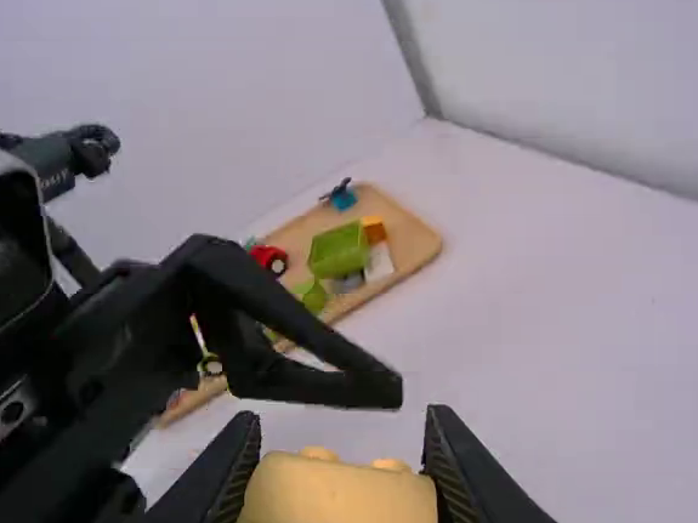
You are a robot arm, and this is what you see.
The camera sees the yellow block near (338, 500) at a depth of 8 centimeters.
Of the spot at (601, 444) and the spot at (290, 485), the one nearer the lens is the spot at (290, 485).
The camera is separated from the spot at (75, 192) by 72 centimeters.
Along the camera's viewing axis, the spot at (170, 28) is 68 centimeters out.
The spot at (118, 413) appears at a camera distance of 15 centimeters.
